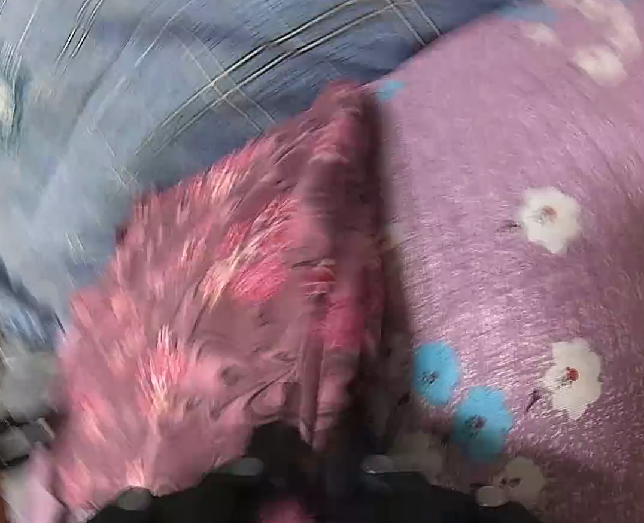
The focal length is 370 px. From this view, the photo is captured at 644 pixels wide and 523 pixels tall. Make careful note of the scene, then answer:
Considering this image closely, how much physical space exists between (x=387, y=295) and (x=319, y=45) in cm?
20.3

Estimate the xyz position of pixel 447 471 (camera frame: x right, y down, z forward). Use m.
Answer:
(0.043, 0.068, 0.102)

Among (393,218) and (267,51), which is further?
(267,51)

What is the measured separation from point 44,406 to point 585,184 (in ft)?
1.54

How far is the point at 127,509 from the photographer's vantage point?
0.206ft

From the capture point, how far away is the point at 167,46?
258mm

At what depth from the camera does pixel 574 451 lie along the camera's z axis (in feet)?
0.26

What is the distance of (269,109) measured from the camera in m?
0.29

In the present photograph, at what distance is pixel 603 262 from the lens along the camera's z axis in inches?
3.81

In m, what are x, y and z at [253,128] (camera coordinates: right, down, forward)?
(-0.058, -0.116, 0.301)

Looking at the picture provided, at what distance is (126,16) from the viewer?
0.24 metres

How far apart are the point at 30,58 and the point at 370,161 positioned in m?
0.40

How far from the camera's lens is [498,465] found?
3.62 inches

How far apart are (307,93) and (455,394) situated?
24.6 cm

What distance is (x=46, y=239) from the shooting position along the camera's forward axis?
436mm

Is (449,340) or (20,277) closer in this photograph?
(449,340)

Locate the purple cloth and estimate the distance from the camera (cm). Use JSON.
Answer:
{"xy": [567, 260], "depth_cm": 10.7}

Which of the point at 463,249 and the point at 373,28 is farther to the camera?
the point at 373,28
